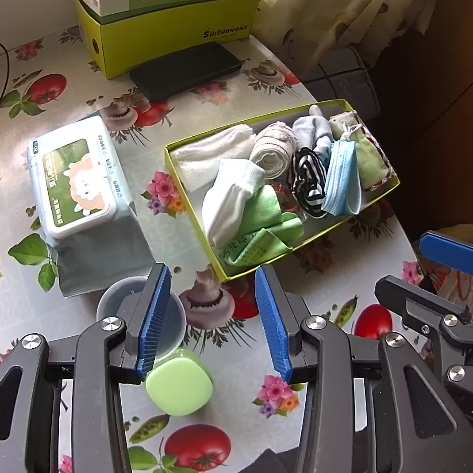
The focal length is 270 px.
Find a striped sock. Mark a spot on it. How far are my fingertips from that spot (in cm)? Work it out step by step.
Where the fingertips would meet: pixel (209, 273), depth ≈ 13.1 cm
Striped sock: pixel (309, 180), depth ≈ 27.8 cm
Ahead = object depth - fingertip depth = 27.8 - 13.1 = 14.7 cm
Right of the fingertips ≈ 10.7 cm
Down from the fingertips ≈ -5.9 cm
Total distance = √(ahead² + right² + down²) = √(14.7² + 10.7² + (-5.9)²) = 19.1 cm
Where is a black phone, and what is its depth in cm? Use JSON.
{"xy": [186, 69], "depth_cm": 36.8}
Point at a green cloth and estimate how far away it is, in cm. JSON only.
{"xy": [265, 228], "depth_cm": 25.1}
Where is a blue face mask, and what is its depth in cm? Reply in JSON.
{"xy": [343, 175], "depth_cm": 26.7}
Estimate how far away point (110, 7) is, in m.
0.251
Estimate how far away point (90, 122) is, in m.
0.252
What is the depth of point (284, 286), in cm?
27.7
